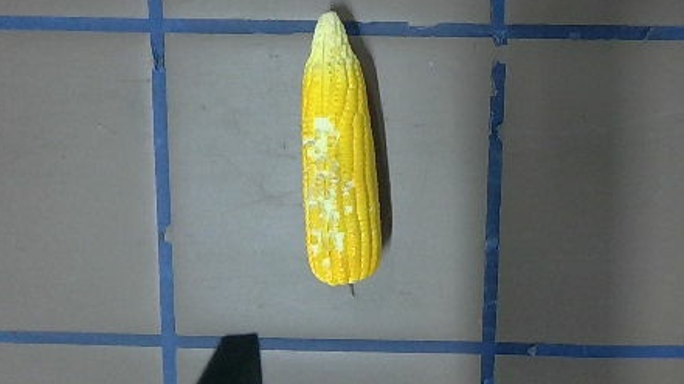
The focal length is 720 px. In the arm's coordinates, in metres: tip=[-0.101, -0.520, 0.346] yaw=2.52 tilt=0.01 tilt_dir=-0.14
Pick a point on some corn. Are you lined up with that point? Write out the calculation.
Corn: pixel (337, 127)
Going straight down, the gripper lands at: (442, 114)
Gap right in the picture ≈ -0.070 m
Gap up in the picture ≈ -0.001 m
Picture right, in the arm's axes = (cos(yaw), sin(yaw)) = (cos(2.52), sin(2.52)) = (-0.813, 0.582)
Picture up, in the arm's axes = (-sin(yaw), cos(yaw)) = (-0.582, -0.813)
Move = gap right * picture right + gap up * picture up = -0.070 * (-0.813, 0.582) + (-0.001) * (-0.582, -0.813) = (0.057, -0.040) m
Target = tip + move = (-0.101, -0.520) + (0.057, -0.040) = (-0.044, -0.560) m
Distance to move = sqrt(0.057^2 + (-0.040)^2) = 0.070 m
Lined up (within 0.02 m)? 0.070 >= 0.02, so no
